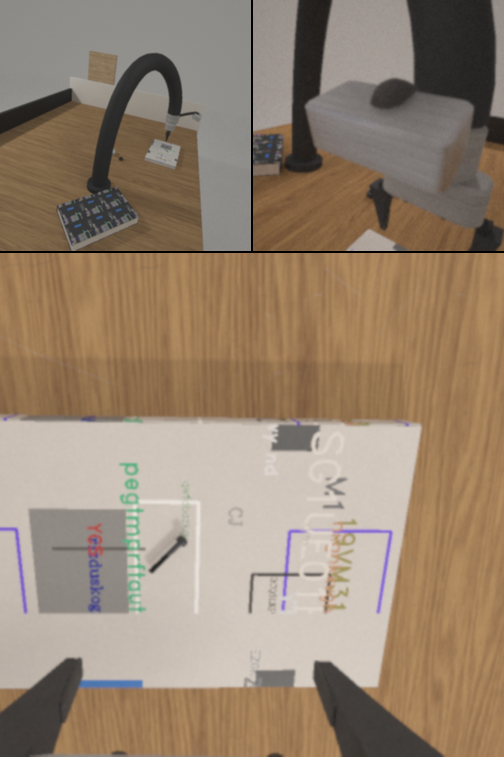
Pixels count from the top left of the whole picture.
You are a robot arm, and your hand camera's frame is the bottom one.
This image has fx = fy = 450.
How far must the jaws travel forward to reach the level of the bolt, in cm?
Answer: 7 centimetres
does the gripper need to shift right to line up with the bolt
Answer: no
